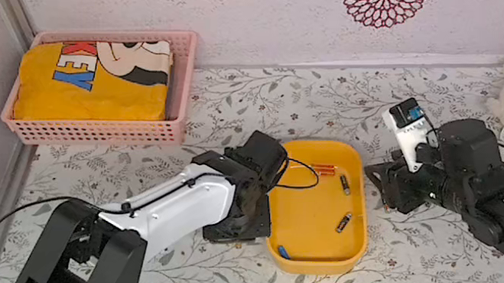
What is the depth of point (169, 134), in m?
1.076
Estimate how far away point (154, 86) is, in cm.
111.5
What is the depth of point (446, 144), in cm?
67.3
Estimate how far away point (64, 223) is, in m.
0.510
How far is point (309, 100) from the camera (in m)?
1.192
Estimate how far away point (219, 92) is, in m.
1.203
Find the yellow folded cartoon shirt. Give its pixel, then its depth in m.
(129, 79), 1.121 m
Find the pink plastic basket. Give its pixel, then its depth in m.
(69, 86), 1.092 m
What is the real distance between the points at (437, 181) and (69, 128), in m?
0.690
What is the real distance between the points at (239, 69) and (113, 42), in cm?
27.2
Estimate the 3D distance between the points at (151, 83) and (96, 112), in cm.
11.9
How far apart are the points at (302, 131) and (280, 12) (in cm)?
25.4
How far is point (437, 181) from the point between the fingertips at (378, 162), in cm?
14.5
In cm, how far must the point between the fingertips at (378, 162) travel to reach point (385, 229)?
18.7
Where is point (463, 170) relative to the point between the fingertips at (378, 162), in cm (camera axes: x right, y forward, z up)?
6.9, -19.0, 0.4
